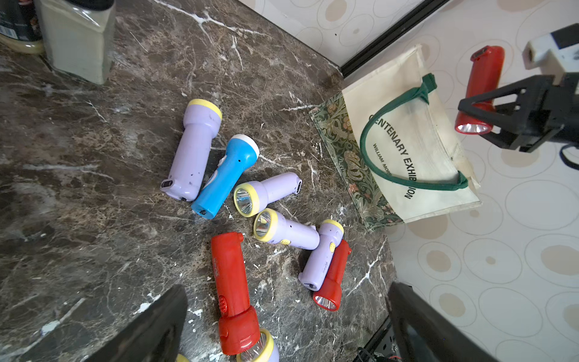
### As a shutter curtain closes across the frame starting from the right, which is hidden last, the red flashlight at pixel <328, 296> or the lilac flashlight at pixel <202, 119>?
The lilac flashlight.

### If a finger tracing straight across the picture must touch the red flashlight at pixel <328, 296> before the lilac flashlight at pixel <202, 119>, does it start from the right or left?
Right.

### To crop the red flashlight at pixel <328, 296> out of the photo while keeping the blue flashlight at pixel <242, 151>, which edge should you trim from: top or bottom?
Bottom.

